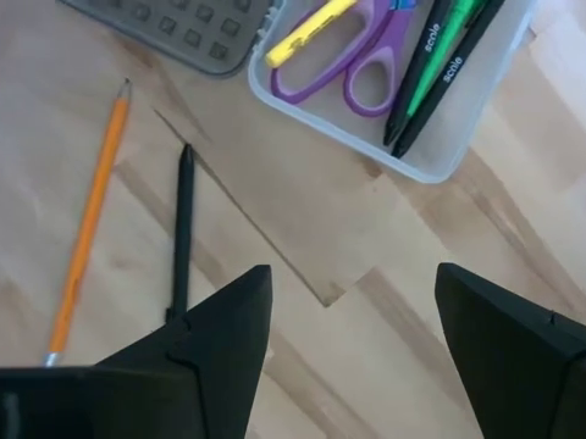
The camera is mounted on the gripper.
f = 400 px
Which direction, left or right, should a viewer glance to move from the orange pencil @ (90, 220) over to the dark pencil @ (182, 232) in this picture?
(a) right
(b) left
a
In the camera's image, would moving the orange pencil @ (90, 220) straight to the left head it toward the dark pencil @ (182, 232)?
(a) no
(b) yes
a
